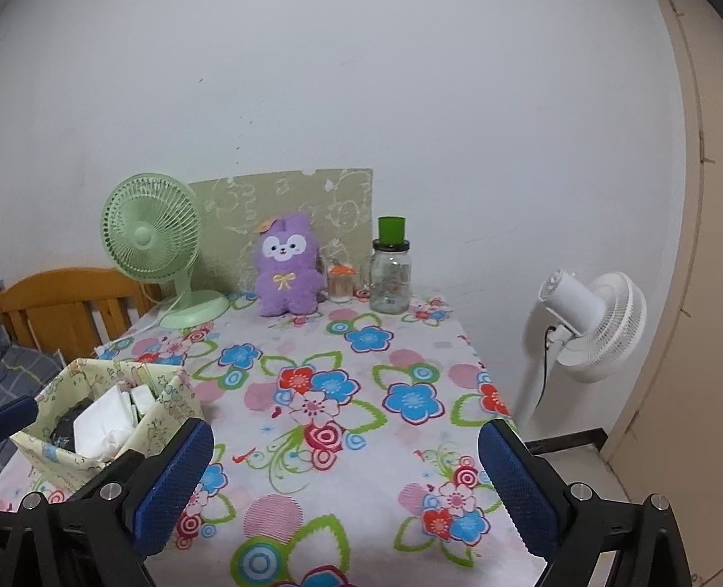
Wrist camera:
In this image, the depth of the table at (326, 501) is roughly 10 in.
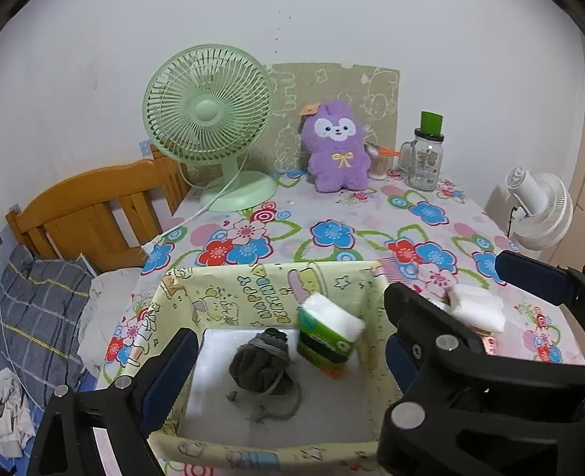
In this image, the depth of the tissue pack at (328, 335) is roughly 7 in.
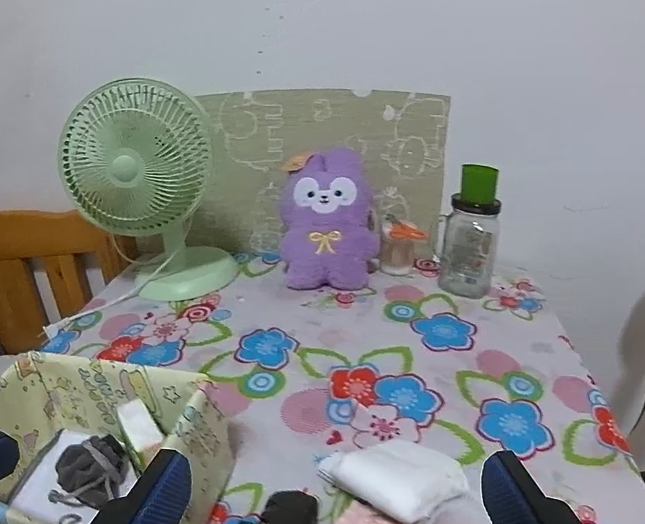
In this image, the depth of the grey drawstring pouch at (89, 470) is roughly 11 in.
